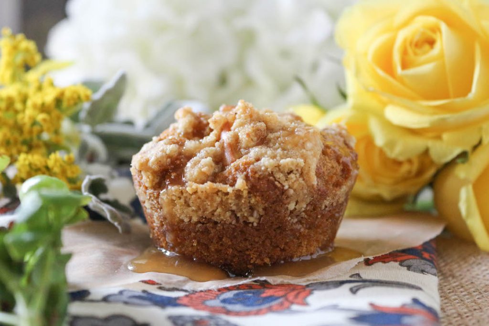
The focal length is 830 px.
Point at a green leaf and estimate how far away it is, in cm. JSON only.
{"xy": [105, 206], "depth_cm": 29.2}
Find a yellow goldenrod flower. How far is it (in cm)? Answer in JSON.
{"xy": [48, 167], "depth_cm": 30.6}
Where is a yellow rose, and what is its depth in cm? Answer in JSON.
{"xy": [380, 167], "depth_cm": 33.4}
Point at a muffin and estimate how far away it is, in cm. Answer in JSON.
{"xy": [244, 186], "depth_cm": 25.8}
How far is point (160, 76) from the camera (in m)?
0.44
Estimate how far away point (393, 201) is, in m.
0.35
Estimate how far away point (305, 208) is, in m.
0.27
